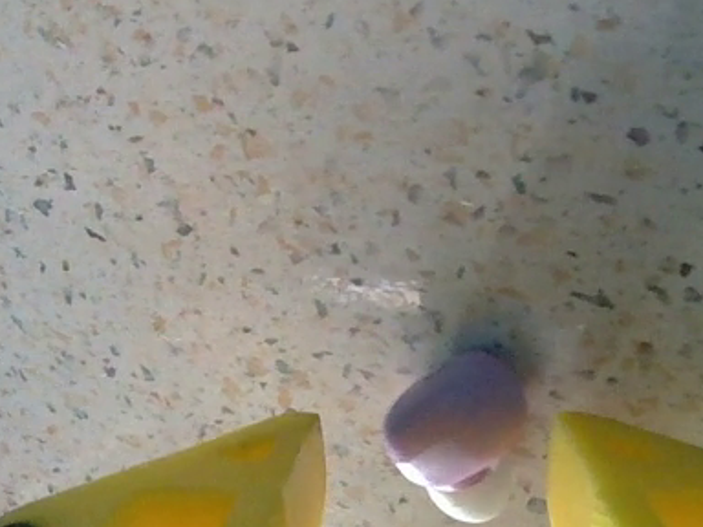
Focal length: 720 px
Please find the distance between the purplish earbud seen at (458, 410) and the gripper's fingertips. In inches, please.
Roughly 0.2 inches.
